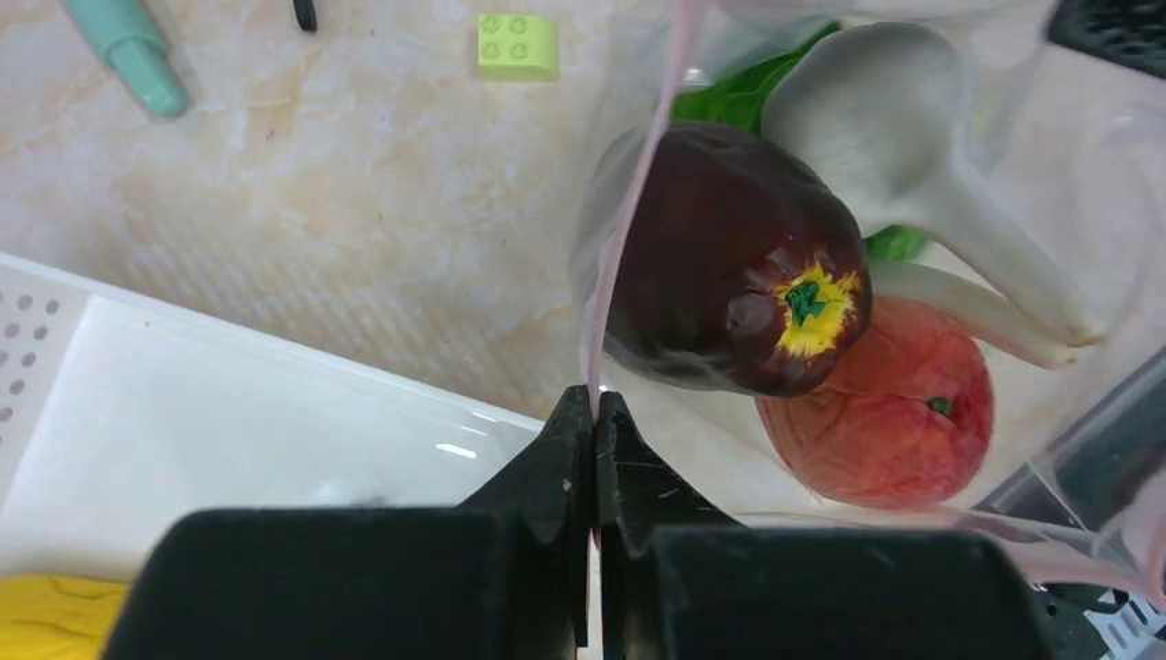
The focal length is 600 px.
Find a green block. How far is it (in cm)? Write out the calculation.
Pixel: (519, 44)
Edge pixels: (477, 48), (558, 48)
Span in pixels = 558 - 477 = 81 px
Real span ≈ 4.9 cm
Distance from the camera = focal length · real span / span in pixels = 600 · 4.9 / 81 = 36.3 cm
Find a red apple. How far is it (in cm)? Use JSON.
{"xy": [880, 413], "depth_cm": 15.8}
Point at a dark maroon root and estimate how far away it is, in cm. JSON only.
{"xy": [729, 261], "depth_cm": 12.9}
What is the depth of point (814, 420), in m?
0.168
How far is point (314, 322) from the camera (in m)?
0.343
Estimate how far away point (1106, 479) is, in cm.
36.5
